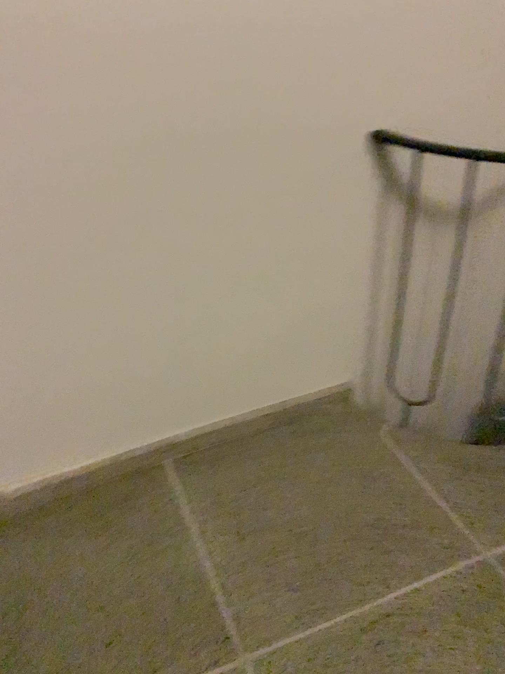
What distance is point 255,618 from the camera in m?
1.34

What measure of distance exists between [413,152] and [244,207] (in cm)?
53

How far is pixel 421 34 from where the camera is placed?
1437 millimetres

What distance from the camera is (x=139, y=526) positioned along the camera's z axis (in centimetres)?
159

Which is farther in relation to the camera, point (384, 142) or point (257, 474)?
point (257, 474)

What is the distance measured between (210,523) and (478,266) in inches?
49.8

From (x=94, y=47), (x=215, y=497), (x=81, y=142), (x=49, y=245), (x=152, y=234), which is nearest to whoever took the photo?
(x=94, y=47)

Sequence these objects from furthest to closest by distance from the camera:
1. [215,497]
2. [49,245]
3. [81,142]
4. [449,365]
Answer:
[449,365]
[215,497]
[49,245]
[81,142]

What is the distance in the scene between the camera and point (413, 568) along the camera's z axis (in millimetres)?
1434

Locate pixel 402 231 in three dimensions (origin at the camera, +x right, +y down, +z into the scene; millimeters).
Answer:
(474, -307, 1754)

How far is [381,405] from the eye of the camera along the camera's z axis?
2043 millimetres

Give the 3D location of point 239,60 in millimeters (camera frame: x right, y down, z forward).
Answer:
(-28, -621, 1292)

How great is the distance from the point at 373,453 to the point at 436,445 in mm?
209

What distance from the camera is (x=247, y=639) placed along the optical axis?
1.30 metres

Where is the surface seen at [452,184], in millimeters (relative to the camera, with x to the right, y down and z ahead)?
(625, -452, 1739)

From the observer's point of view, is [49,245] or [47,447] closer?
[49,245]

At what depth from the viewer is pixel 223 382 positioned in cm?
177

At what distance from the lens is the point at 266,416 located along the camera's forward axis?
190 cm

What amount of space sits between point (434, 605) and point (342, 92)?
1.29m

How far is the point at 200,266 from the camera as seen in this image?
153cm

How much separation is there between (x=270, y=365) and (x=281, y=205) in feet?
1.77

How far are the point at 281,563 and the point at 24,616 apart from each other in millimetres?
654

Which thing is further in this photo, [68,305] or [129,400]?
[129,400]
